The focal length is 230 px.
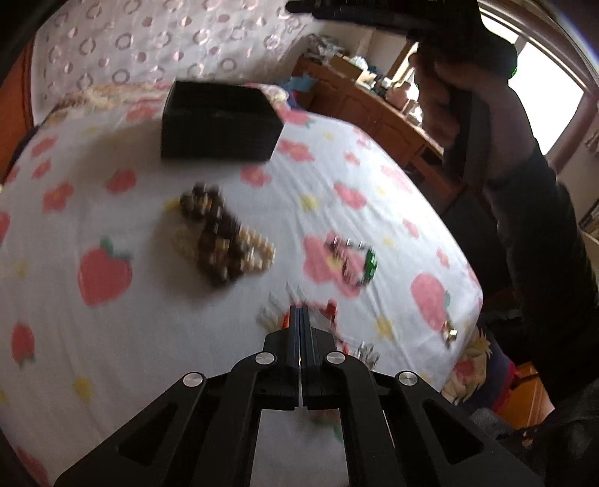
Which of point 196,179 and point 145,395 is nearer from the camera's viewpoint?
point 145,395

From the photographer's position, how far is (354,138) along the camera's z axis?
16.76 inches

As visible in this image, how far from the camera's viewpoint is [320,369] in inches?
2.93

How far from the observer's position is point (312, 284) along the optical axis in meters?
0.189

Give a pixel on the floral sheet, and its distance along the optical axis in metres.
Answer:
(112, 348), 0.100 metres

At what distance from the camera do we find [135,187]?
0.555 feet

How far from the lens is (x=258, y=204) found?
215 millimetres

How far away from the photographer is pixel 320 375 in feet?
0.235

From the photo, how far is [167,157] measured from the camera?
0.197 metres

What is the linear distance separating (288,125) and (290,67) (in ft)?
6.704

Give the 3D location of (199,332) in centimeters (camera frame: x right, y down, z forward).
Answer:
(-6.4, 5.0, 13.3)

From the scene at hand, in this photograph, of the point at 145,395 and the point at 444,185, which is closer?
the point at 145,395

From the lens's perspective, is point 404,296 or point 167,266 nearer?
point 167,266

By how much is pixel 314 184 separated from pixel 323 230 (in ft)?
0.238

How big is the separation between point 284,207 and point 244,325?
0.125 m

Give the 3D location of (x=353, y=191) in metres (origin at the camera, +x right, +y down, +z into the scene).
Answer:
(0.073, -0.085, 0.296)

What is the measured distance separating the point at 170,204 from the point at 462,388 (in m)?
0.693

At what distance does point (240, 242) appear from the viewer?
16.3 centimetres
